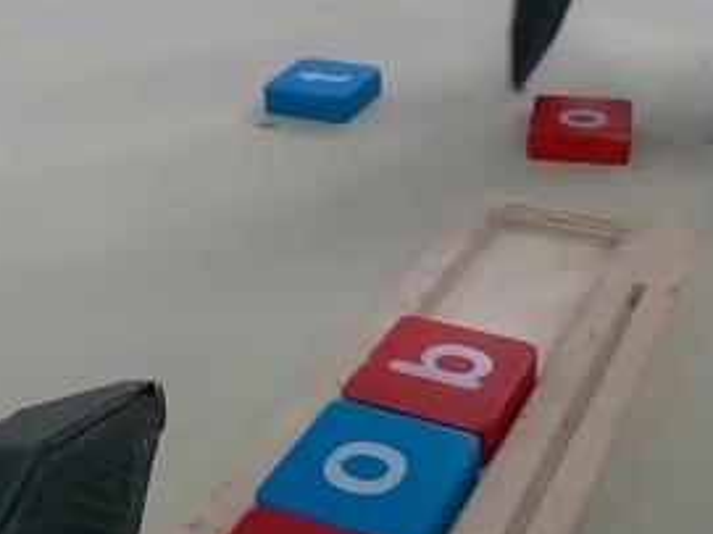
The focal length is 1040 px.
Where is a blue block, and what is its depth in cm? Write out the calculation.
Pixel: (380, 474)
Edges: (297, 445), (461, 503)
Size in the image = sqrt((461 - 297)**2 + (503 - 445)**2) = 174 px
Physical size ~ 3.3 cm
Depth = focal length * physical size / size in the image = 1040 * 3.3 / 174 = 19.7 cm
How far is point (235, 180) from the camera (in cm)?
31.7
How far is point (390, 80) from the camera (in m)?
0.38
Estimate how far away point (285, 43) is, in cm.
41.5
